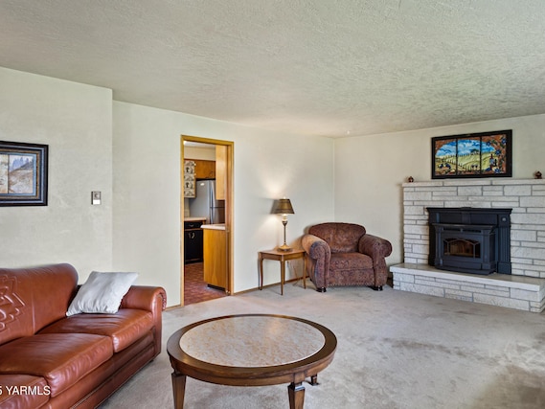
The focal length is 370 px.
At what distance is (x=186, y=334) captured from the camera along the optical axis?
2.48 m

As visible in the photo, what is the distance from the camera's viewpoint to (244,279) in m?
5.33

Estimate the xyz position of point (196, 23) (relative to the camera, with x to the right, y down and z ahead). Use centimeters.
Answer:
(-46, -110, 226)

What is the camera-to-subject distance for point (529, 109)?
4.47m

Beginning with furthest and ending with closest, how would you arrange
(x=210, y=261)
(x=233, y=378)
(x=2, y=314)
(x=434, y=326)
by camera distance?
(x=210, y=261)
(x=434, y=326)
(x=2, y=314)
(x=233, y=378)

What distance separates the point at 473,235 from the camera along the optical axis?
502cm

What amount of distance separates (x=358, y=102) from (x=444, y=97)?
889 mm

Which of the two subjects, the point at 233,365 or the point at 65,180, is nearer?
the point at 233,365

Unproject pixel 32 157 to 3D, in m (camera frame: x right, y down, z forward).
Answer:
(-2.00, -0.39, 3.10)

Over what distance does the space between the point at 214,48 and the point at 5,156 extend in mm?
1894

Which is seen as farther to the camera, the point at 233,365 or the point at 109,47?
the point at 109,47

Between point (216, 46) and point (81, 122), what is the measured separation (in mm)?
1600

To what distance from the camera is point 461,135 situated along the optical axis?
5.34 m

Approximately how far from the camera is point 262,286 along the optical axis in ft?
18.2

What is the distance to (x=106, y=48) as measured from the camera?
2.62 meters

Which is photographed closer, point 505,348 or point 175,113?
point 505,348

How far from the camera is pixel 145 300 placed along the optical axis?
292 centimetres

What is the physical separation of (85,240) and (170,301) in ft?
4.76

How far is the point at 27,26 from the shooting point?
2297mm

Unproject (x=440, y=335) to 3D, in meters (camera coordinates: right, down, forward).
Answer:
(1.60, 1.25, 3.55)

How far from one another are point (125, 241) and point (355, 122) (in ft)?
11.0

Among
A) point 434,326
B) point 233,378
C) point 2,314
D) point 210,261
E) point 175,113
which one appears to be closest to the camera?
point 233,378

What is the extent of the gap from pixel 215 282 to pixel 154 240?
58.0 inches
